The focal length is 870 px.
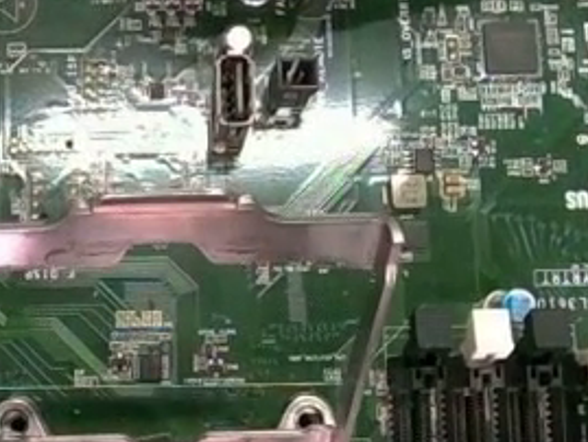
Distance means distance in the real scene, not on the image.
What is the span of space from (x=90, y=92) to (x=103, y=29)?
0.014m

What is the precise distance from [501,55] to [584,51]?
1.7cm

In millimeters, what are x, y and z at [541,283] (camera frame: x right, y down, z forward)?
(47, 13, 181)

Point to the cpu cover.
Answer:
(167, 222)

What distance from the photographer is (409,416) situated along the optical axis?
168 mm

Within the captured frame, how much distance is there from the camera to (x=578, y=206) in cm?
18.6

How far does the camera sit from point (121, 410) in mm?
160

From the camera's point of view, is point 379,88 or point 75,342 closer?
point 75,342

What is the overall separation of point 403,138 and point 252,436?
6.7 centimetres

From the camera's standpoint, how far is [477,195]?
0.183 metres

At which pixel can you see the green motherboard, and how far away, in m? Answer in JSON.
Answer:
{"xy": [484, 112], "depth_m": 0.187}

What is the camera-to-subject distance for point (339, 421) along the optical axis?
0.166 metres

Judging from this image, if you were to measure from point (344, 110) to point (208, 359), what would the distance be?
5.7 cm

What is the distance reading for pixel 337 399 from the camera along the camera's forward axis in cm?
16.8

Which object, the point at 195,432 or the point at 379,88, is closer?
the point at 195,432

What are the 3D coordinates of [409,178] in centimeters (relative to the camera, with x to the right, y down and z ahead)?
(2.2, -0.8, 17.9)

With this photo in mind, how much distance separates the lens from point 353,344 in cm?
17.1

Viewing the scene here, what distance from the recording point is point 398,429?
6.57 inches
